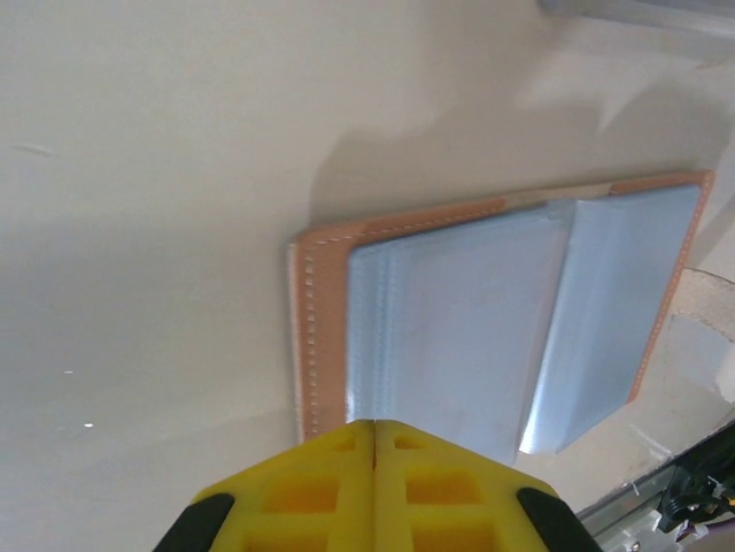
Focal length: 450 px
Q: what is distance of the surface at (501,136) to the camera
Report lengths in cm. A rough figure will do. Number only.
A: 11
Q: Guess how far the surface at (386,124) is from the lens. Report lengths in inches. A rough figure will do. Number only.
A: 4
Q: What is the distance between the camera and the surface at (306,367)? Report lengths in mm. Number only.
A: 103
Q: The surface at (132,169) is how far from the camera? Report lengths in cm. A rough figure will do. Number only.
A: 7
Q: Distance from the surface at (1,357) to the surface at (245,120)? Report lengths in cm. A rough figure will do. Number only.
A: 6
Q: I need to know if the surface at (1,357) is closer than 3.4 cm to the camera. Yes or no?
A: no
